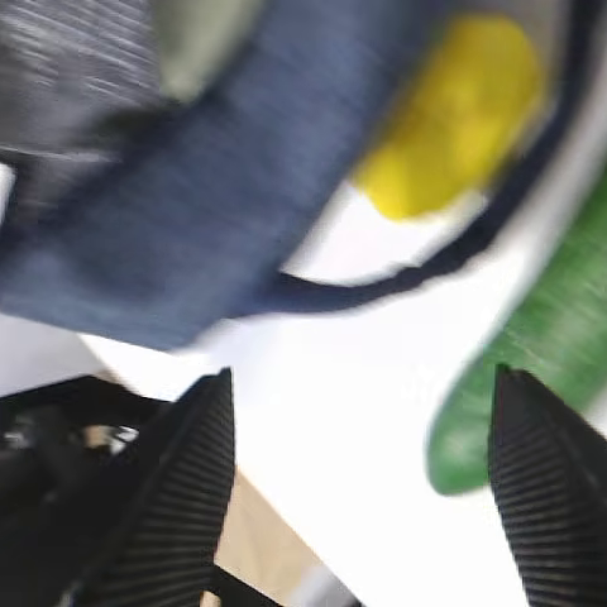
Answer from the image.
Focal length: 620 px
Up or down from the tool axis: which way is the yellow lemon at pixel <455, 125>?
up
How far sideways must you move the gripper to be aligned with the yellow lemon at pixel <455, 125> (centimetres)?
right 2.9 cm
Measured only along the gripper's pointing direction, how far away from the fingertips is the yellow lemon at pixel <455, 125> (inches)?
~2.9 in
